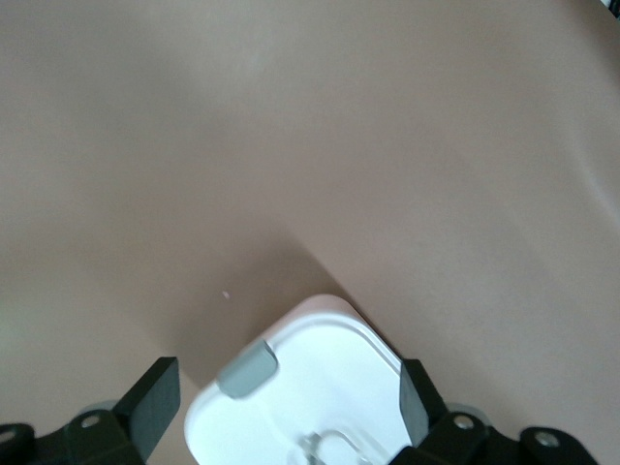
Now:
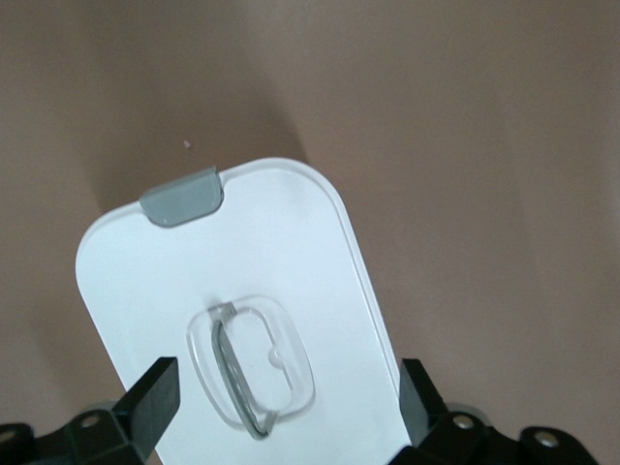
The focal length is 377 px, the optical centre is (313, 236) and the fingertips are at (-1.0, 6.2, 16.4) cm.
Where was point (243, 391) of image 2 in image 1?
out of view
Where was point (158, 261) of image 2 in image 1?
[249, 423]
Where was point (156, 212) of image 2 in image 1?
[234, 391]
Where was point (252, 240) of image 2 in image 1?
[312, 383]
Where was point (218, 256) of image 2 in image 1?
[291, 403]
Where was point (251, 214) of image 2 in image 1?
[304, 365]
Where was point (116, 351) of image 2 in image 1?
out of view
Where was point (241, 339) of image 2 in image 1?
[332, 457]
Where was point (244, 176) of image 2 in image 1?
[288, 340]
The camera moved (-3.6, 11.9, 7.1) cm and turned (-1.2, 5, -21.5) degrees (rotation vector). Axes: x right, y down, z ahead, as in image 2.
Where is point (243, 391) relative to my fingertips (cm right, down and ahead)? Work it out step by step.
Match in image 1: out of view, so can't triangulate
Depth by eye ≈ 31.4 cm
Right of the camera = (x - centre x) * depth / focal length = (243 - 313) * 31.4 / 377 = -5.8 cm
Down from the camera = (y - centre y) * depth / focal length = (391 - 236) * 31.4 / 377 = 12.9 cm
From the fingertips = (right, down, depth) - fingertips = (-5.8, 12.9, 31.4) - (-1.0, 6.2, 16.4) = (-4.8, 6.7, 15.0) cm
Would closing now pinch that exact spot? no
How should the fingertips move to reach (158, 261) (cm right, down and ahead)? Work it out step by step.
Match in image 1: (249, 423)
Lens distortion: small
Without the rotation = (249, 423) rotated by (1.2, -5, 21.5) degrees = (152, 375)
Shift in y = 375 - 261 = 114 px
Pixels from centre = 375 - 236 = 139 px
Depth = (focal length * move down - pixels from centre * move ahead) / shift = (377 * 11.9 - 139 * 7.1) / 114 = (4486.3 - 986.9) / 114 = 3499.4 / 114 = 30.7 cm
Right of the camera = (x - centre x) * depth / focal length = (158 - 313) * 30.7 / 377 = -12.6 cm
Down from the camera = (y - centre y) * depth / focal length = (261 - 236) * 30.7 / 377 = 2.0 cm
From the fingertips = (right, down, depth) - fingertips = (-12.6, 2.0, 30.7) - (-1.0, 6.2, 16.4) = (-11.6, -4.2, 14.3) cm
Would closing now pinch that exact spot? no
